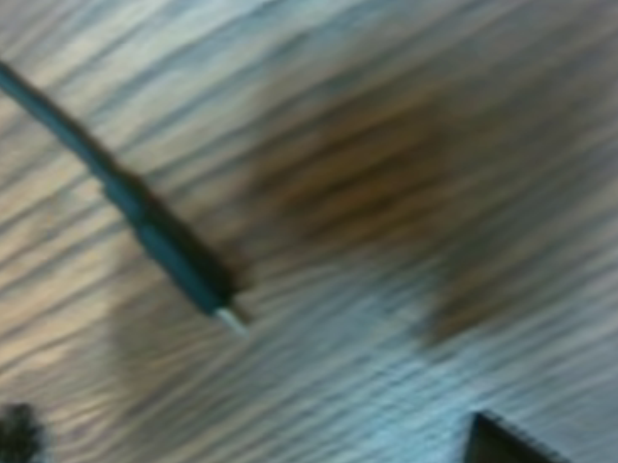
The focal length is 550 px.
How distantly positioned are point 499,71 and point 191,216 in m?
0.07

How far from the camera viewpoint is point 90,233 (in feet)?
0.38

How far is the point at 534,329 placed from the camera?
0.372 feet

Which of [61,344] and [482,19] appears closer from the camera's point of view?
[482,19]

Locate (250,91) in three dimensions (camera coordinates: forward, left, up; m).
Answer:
(0.105, 0.012, 0.027)

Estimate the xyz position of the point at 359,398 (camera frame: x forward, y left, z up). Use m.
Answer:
(0.122, -0.011, -0.037)

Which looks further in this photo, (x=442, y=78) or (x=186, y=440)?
(x=186, y=440)

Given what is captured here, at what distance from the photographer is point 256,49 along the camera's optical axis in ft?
0.34

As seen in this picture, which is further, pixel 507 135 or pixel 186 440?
pixel 186 440

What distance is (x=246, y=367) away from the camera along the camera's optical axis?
0.12 metres

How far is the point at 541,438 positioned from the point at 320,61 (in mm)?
91

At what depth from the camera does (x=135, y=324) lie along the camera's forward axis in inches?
4.78

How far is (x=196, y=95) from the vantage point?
106 millimetres

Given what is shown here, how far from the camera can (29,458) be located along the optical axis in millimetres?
87

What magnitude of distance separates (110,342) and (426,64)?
90mm

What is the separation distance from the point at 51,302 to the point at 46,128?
0.04 meters

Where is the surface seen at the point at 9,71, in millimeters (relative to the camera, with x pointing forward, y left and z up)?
(107, 62, 33)

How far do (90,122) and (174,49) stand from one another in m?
0.02

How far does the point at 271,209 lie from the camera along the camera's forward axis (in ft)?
0.36

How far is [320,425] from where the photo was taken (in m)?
0.12

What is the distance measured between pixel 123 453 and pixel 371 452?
0.06m
